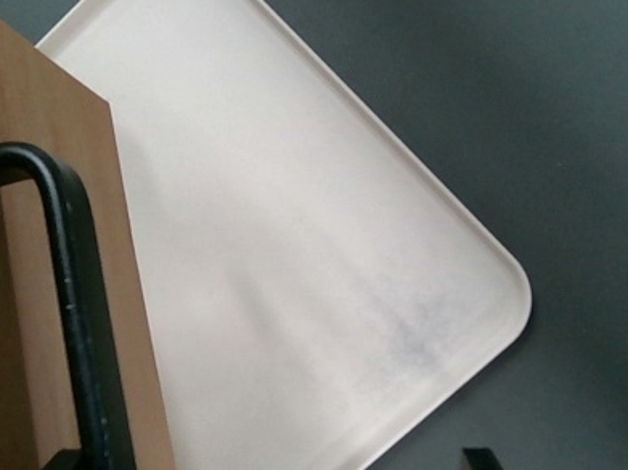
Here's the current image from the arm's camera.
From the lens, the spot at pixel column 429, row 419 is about 37 cm away.
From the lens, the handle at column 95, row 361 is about 14 cm away.
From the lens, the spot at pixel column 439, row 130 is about 40 cm away.
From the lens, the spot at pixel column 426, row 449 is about 37 cm away.
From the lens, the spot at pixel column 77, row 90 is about 26 cm away.
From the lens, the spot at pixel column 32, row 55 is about 23 cm away.
